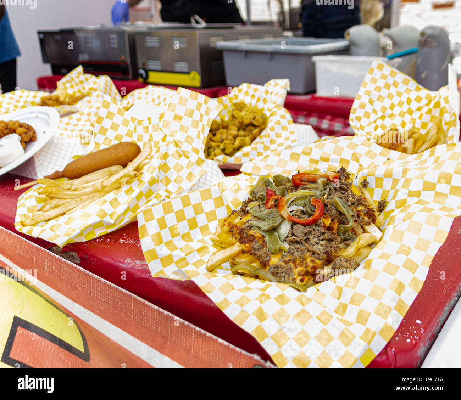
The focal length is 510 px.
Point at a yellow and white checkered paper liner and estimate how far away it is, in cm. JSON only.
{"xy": [154, 177], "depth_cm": 66.3}
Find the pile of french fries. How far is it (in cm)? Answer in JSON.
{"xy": [84, 189], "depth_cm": 67.2}
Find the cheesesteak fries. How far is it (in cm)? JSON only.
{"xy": [300, 229], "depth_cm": 53.1}
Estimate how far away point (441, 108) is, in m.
0.679
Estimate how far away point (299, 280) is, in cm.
50.0
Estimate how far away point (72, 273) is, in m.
0.522
